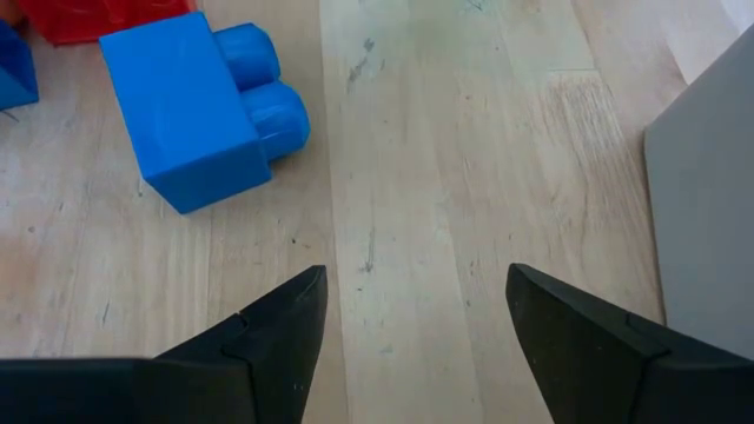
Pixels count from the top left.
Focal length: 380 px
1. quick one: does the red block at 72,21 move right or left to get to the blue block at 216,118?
right
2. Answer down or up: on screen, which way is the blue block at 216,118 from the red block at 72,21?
down
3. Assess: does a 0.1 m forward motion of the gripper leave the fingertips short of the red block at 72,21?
No.
